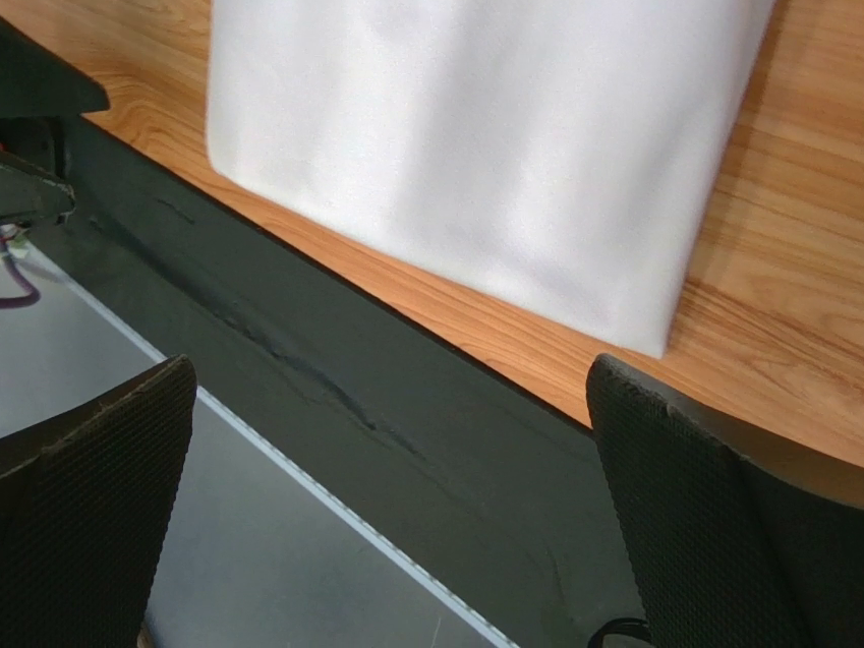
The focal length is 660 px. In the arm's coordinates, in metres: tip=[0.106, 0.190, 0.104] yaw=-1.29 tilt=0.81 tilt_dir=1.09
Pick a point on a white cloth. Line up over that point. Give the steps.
White cloth: at (480, 66)
Where the gripper would land: (556, 258)
Offset right in the picture ≈ -0.031 m
Offset up in the picture ≈ 0.059 m
Picture right, in the arm's axes = (cos(yaw), sin(yaw)) = (cos(-1.29), sin(-1.29)) = (0.277, -0.961)
Picture up, in the arm's axes = (-sin(yaw), cos(yaw)) = (0.961, 0.277)
Move = offset right × picture right + offset up × picture up = -0.031 × (0.277, -0.961) + 0.059 × (0.961, 0.277) = (0.048, 0.046) m
New position = tip + move = (0.106, 0.190) + (0.048, 0.046) = (0.154, 0.236) m
Distance to move = √(0.048² + 0.046²) = 0.066 m
Lined up already (within 0.02 m)? 0.066 ≥ 0.02, so no
